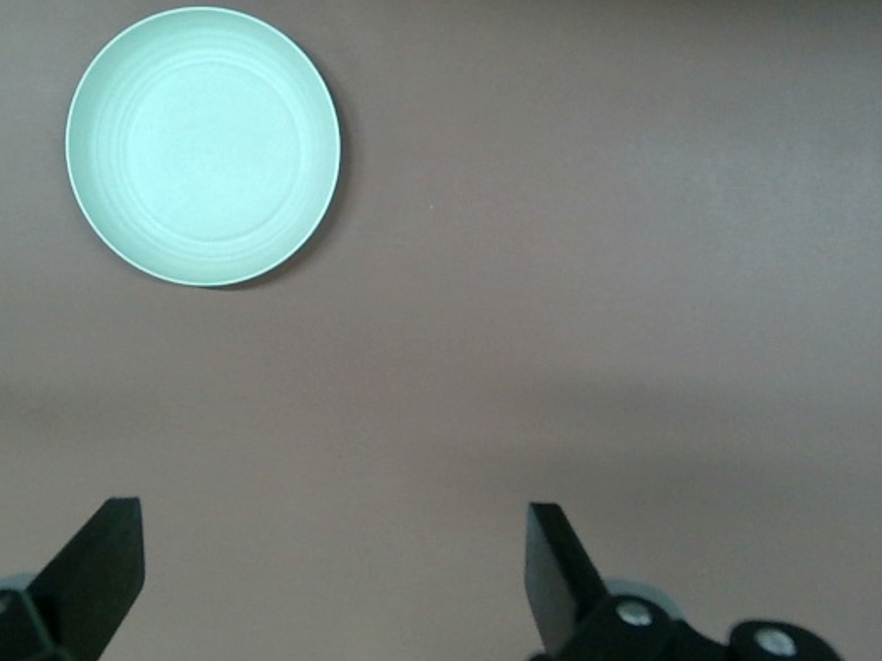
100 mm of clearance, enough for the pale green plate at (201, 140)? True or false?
false
